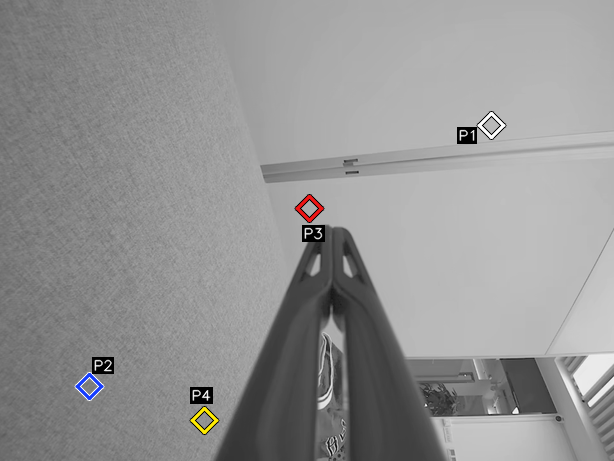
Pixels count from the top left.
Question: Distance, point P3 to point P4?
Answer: I'd say 642 millimeters.

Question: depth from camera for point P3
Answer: I'd say 864 millimeters.

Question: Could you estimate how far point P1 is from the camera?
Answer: 663 millimeters or so.

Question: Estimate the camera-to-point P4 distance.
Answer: I'd estimate 269 millimeters.

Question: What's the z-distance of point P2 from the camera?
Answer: It's about 171 millimeters away.

